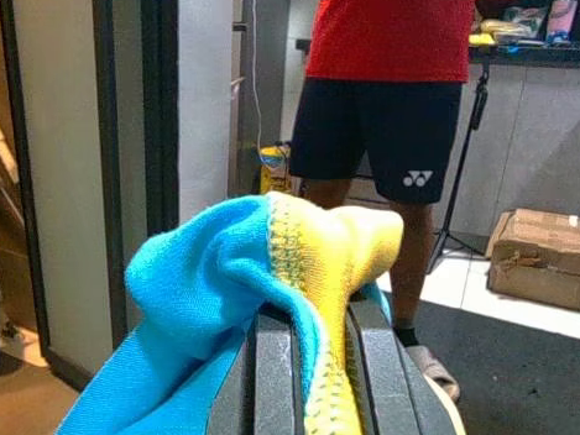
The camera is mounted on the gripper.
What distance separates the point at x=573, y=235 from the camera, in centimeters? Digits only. 166.7
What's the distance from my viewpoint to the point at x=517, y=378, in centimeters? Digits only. 123.6
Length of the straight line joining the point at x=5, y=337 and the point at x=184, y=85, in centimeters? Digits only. 84.4
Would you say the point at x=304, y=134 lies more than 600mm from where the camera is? Yes.
